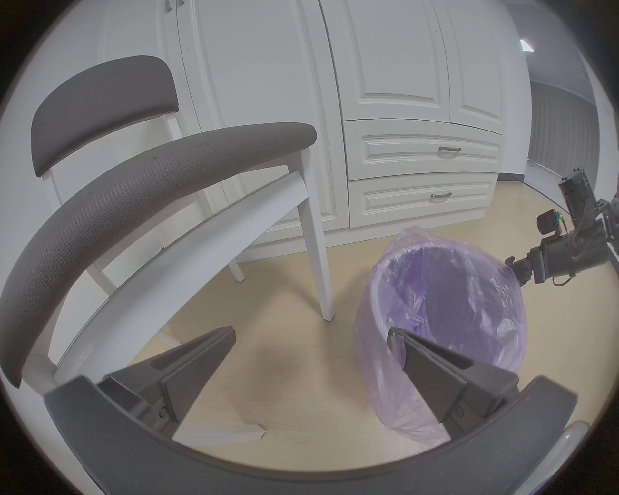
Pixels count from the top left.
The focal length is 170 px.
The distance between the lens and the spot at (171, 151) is 6.6 centimetres.
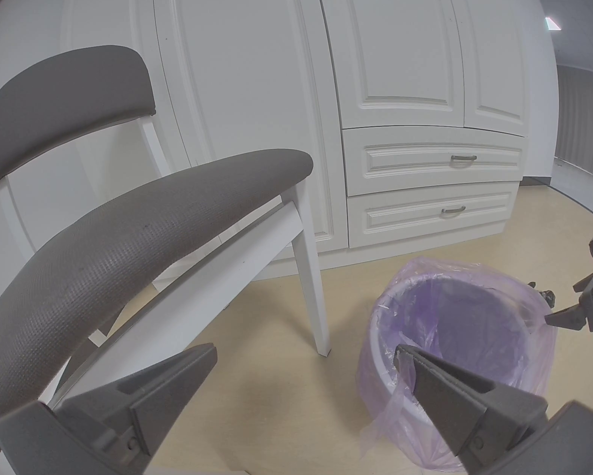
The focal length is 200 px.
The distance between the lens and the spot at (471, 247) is 61.5 centimetres.
